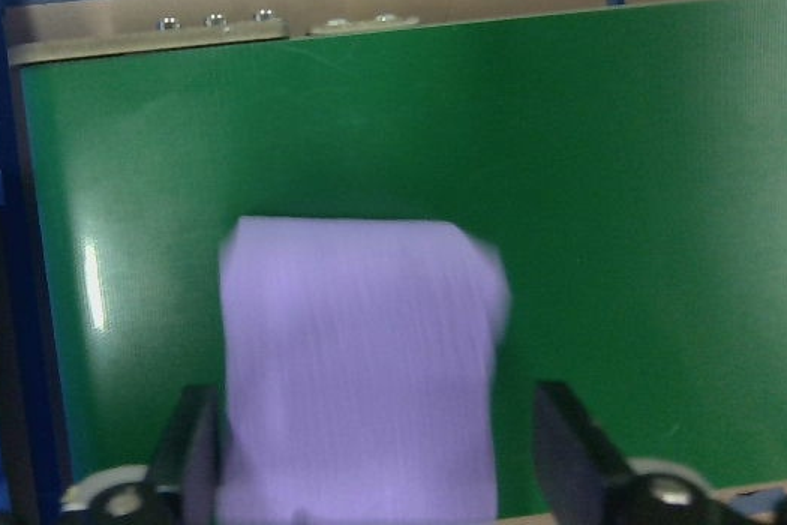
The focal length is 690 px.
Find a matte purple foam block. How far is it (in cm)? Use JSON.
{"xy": [365, 323], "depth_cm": 16.9}
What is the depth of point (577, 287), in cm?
19.8
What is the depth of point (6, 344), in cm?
26.4
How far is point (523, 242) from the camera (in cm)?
19.7
